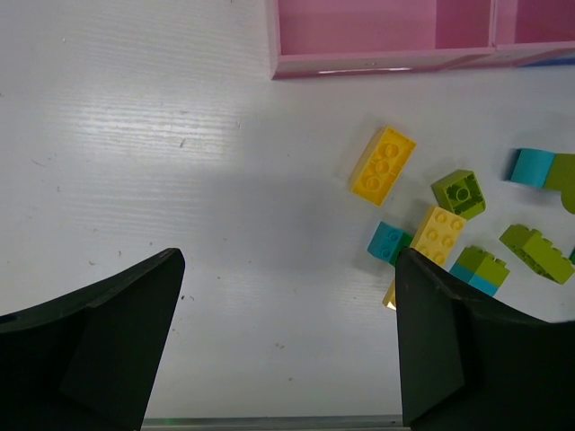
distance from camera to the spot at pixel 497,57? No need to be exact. 26 centimetres
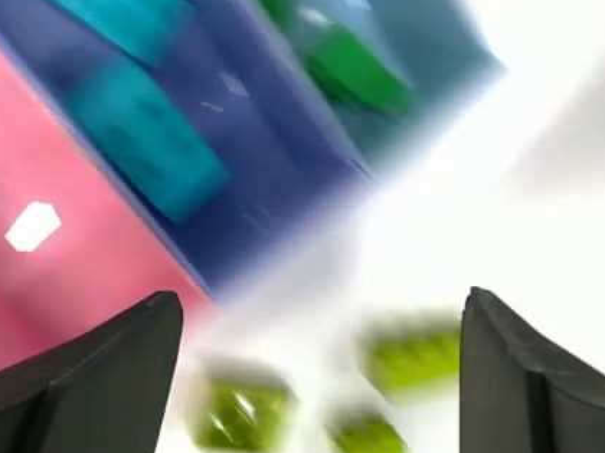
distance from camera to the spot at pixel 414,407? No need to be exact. 33 centimetres
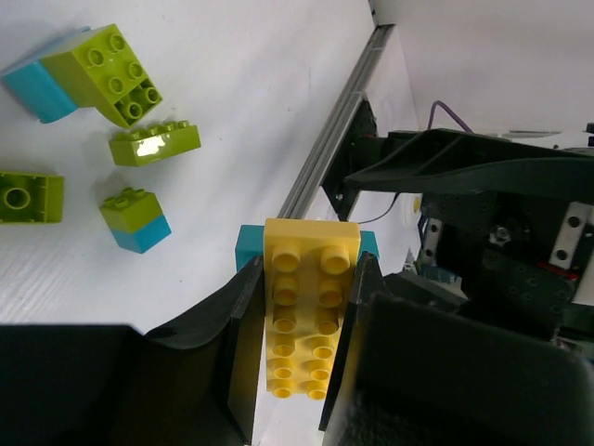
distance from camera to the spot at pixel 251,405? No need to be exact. 10 centimetres
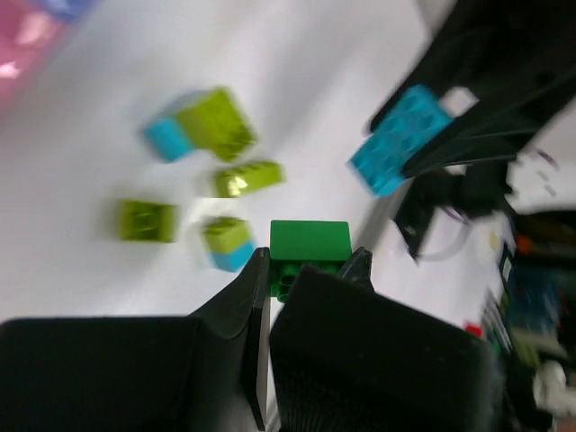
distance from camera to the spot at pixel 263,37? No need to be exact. 36 centimetres
